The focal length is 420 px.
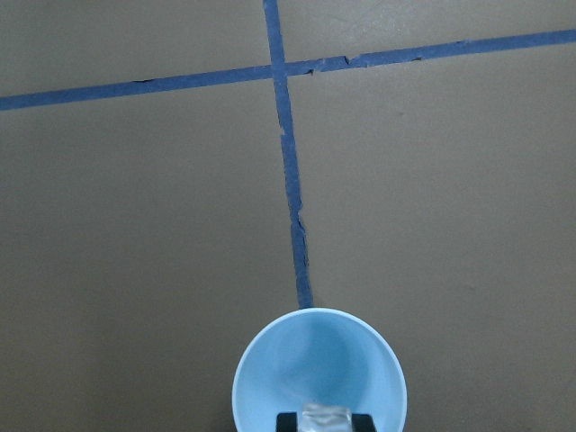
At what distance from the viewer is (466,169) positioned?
28.3cm

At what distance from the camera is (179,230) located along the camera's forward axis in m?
0.281

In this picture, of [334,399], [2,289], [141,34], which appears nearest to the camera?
[334,399]

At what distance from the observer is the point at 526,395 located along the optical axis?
0.262m

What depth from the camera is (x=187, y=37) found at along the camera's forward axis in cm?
29.9

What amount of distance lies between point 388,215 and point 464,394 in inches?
4.84

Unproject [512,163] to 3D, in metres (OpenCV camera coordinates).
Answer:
(0.152, -0.035, 0.283)

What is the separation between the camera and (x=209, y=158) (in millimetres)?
287

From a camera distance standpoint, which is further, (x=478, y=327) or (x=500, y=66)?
(x=500, y=66)

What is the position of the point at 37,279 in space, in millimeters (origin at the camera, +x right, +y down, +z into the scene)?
(-168, 43, 277)

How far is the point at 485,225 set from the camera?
0.278 m

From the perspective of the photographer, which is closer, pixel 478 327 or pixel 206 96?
pixel 478 327

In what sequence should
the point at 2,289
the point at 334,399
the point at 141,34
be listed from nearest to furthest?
the point at 334,399 → the point at 2,289 → the point at 141,34

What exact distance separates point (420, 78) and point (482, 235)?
11.6 centimetres

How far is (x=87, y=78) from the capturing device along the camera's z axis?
296 millimetres

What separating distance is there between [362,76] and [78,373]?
276 millimetres

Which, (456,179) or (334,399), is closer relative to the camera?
(334,399)

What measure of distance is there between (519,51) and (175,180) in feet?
0.847

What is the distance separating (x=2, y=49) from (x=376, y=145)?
27.8 cm

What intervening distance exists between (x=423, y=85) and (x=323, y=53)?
74 millimetres

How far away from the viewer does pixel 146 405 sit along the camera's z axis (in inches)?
10.45

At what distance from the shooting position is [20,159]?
0.289 metres

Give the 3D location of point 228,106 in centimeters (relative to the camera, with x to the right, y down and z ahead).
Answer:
(-4.3, -7.6, 29.2)
